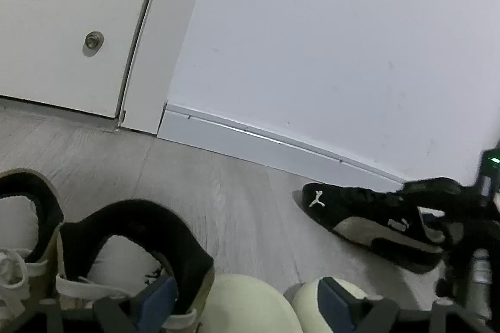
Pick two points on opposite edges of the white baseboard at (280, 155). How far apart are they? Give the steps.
Physical size: about 5.8 cm
Endpoints: (277, 168), (286, 137)
Apparent size = sqrt((286 - 277)^2 + (168 - 137)^2) = 32 px
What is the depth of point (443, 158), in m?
0.62
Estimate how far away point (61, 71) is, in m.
0.45
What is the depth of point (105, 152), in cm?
43.7
